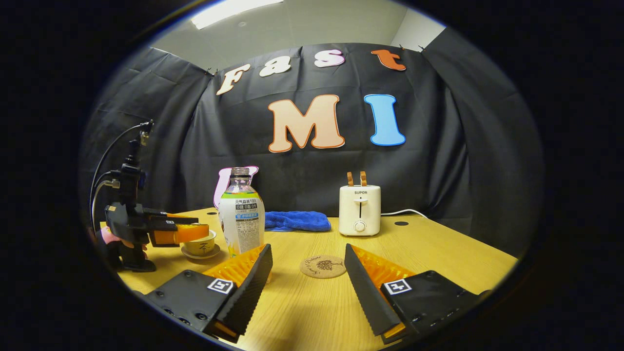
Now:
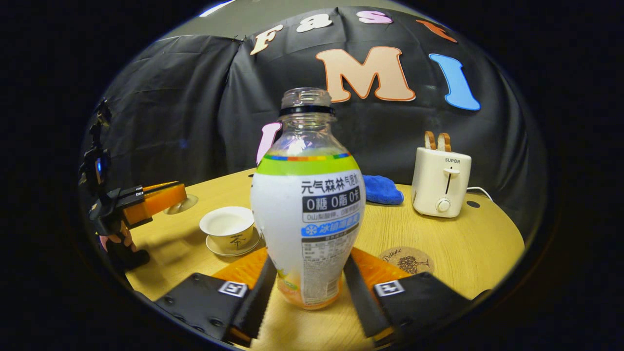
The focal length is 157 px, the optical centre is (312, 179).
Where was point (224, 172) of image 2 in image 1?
[183, 208]
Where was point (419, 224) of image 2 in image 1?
[342, 242]
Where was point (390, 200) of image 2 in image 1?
[319, 228]
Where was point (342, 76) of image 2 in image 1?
[286, 127]
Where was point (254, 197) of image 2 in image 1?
[221, 215]
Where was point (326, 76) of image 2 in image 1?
[274, 127]
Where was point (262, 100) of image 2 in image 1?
[220, 145]
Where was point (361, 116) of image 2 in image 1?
[300, 163]
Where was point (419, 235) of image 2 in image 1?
[339, 249]
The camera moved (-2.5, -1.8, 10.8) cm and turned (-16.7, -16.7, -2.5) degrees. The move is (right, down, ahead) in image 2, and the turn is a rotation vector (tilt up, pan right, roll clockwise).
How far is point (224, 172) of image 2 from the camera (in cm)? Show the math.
Same point in image 1: (183, 208)
Lens distortion: too large to triangulate
Estimated depth ≈ 84.3 cm
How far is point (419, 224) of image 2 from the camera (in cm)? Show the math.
Same point in image 1: (342, 242)
Lens distortion: too large to triangulate
Estimated depth ≈ 20.7 cm
